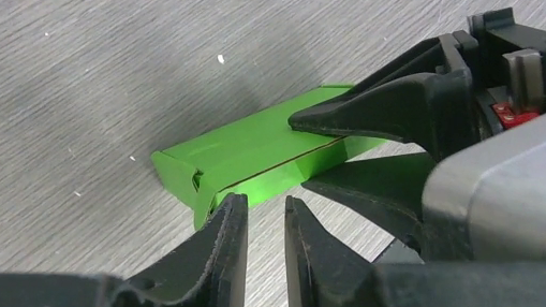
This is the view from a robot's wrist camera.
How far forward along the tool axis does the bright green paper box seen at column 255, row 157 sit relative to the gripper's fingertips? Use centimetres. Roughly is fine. About 4 cm.
